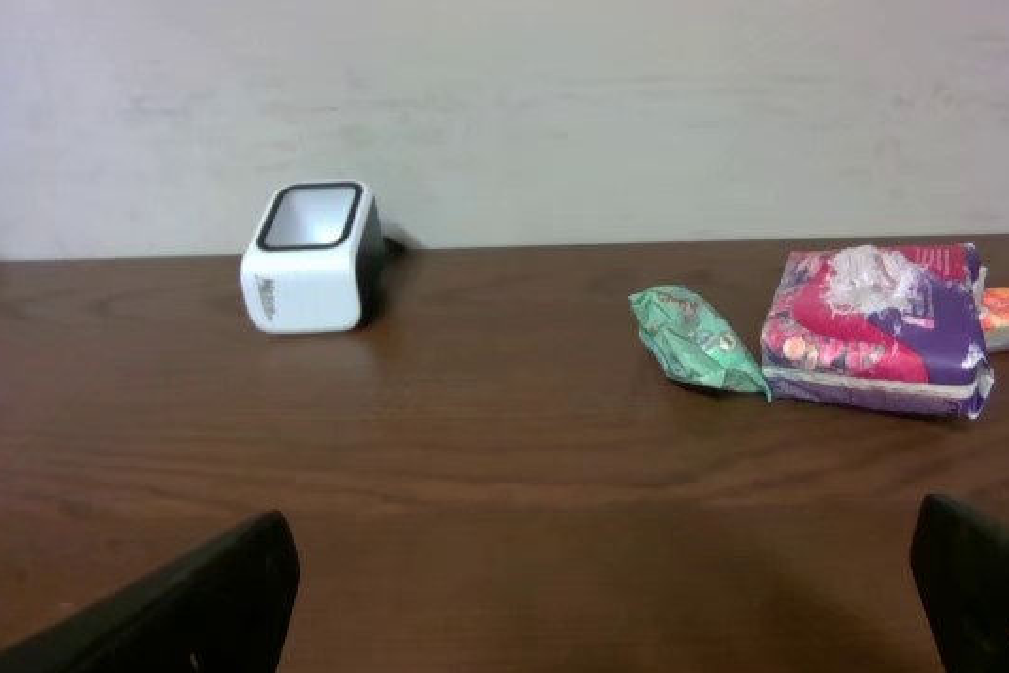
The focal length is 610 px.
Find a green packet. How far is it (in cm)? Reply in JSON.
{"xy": [687, 336], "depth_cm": 39.7}
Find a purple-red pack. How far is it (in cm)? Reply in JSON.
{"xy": [872, 332], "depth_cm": 35.9}
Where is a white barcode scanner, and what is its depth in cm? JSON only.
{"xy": [315, 253], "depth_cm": 45.3}
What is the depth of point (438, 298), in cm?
52.5
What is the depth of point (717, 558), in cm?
28.8
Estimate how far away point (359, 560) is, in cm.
29.4
